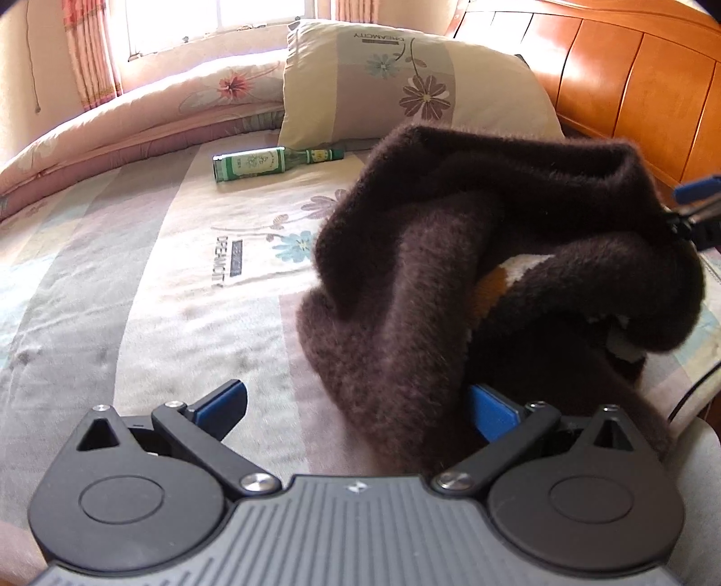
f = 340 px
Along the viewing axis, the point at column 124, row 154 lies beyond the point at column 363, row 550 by 0.625 meters.
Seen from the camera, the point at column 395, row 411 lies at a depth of 0.143 meters.
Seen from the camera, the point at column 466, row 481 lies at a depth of 0.061 meters.
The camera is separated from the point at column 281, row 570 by 0.038 meters.
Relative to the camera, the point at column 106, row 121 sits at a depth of 0.587 meters.
